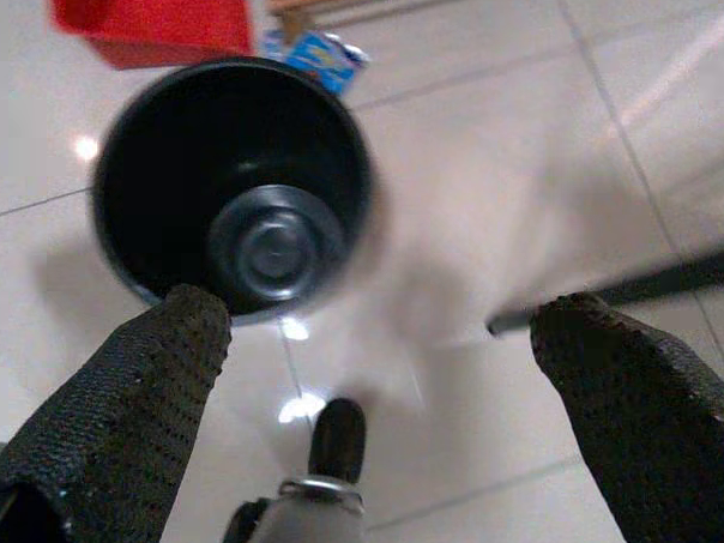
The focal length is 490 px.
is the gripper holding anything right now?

no, its two dark textured fingers are open with nothing held between them.

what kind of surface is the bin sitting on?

a shiny, light tiled floor

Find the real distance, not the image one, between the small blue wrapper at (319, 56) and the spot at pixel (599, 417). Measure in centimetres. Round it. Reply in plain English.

They're about 72cm apart.

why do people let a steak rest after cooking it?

resting helps the meat hold on to its juices when you cut it.

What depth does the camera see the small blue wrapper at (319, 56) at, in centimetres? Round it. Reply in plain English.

That's 71cm.

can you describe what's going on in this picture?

a gripper with dark textured fingers is pointing down at a shiny tiled floor. there's an open black bin near the upper left, with a red plastic item and a blue wrapper just beyond it. a dark stick-like thing comes in from the right, and a rounded black tip on a grey body pokes up from the bottom.

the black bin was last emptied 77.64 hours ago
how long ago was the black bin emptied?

77.64 hours ago

